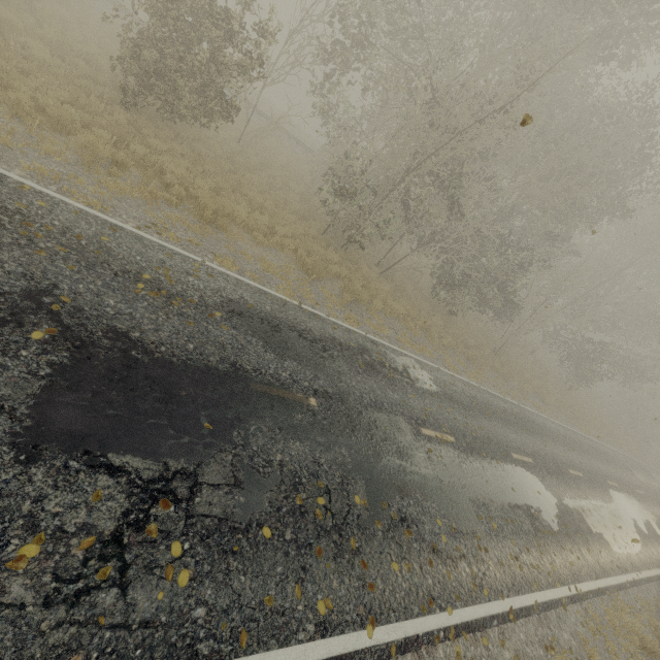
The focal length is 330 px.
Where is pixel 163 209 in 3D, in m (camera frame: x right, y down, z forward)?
(-4.48, -3.23, 8.88)

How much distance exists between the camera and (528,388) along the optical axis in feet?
63.8

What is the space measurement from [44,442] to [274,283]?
23.1 feet

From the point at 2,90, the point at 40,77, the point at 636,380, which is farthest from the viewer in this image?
the point at 636,380

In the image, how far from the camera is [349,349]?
372 inches

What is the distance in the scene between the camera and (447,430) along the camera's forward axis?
9.59m

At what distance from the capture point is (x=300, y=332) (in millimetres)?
8422

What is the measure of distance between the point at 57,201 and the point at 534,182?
17.3 m

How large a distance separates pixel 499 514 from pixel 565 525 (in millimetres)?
3836

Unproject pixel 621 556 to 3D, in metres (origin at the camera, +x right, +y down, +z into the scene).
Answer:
(10.08, 7.83, 11.41)

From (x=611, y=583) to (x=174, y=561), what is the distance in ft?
41.4

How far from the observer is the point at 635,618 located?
372 inches

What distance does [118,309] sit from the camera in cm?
536

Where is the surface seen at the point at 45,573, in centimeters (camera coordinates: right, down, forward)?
(-255, 219, 296)

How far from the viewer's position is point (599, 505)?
13.4m

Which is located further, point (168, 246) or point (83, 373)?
point (168, 246)

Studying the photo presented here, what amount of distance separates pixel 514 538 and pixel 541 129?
59.4ft

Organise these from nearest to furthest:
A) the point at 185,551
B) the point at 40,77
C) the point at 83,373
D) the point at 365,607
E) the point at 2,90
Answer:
the point at 185,551
the point at 83,373
the point at 365,607
the point at 2,90
the point at 40,77

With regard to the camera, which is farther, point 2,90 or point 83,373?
point 2,90

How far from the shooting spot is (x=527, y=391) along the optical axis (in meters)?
20.8

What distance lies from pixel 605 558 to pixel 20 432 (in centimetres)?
1529

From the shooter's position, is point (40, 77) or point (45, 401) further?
point (40, 77)

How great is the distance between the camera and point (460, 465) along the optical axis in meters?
8.70
